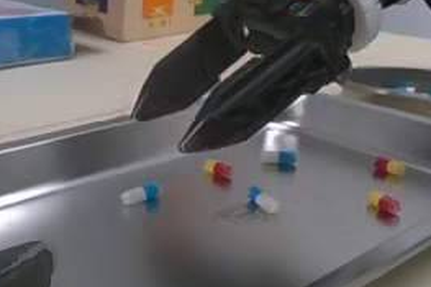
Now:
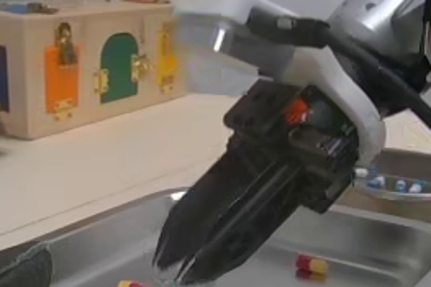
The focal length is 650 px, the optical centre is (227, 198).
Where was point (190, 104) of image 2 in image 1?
hidden
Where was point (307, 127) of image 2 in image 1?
moved
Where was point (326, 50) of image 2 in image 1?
moved
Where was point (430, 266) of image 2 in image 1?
out of view
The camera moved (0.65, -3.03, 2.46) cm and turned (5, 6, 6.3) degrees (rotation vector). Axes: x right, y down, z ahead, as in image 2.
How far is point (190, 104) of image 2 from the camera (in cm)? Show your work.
Same point in image 1: hidden, so can't triangulate
Depth ≈ 83.4 cm
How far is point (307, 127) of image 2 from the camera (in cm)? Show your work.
Same point in image 1: it moved, so can't triangulate
Depth ≈ 27.5 cm
